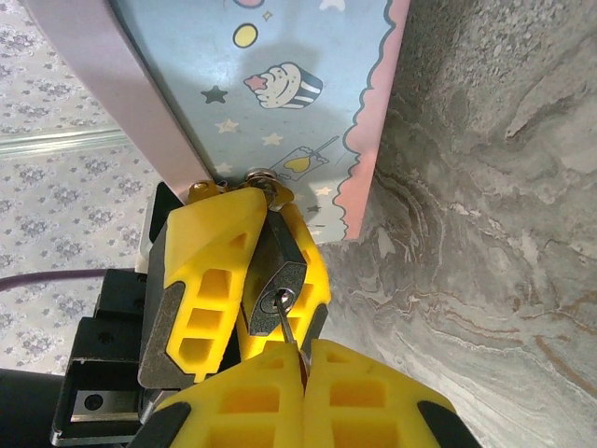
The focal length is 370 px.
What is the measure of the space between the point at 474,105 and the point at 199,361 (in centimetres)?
12.5

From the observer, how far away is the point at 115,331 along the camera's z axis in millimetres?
169

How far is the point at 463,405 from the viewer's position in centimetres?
15.3

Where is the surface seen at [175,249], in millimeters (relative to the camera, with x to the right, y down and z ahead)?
(-40, 8, 116)

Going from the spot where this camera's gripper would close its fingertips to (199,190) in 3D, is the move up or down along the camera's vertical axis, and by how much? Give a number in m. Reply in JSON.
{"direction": "up", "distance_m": 0.047}

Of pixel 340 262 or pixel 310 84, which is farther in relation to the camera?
pixel 340 262

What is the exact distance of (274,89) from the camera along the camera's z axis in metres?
0.099

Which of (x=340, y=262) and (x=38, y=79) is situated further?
(x=38, y=79)

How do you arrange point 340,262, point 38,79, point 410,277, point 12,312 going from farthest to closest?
point 12,312, point 38,79, point 340,262, point 410,277

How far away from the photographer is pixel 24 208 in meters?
0.749

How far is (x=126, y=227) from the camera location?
2.508ft

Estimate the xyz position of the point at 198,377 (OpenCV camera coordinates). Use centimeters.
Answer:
(-3.5, 5.3, 12.5)

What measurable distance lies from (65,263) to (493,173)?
82.2cm

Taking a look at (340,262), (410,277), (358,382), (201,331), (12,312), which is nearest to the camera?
(358,382)

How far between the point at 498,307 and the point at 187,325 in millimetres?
103

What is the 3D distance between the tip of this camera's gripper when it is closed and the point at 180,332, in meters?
0.046

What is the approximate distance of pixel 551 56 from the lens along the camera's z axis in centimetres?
8.7

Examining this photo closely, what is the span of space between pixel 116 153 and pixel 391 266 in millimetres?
777

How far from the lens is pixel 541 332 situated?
10.4cm

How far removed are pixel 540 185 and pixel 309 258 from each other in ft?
0.230

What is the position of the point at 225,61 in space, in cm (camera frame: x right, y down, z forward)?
(-1.8, -4.0, 9.0)

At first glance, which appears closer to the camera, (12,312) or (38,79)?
(38,79)

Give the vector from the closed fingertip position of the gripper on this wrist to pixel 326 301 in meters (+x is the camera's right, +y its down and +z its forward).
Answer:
(0.009, -0.007, 0.044)

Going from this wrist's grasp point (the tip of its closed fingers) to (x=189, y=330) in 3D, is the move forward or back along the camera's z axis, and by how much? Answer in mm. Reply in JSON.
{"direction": "forward", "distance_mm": 25}

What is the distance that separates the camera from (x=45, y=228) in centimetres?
74.5

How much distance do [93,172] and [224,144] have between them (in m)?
0.802

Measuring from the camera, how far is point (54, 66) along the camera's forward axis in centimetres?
60.7
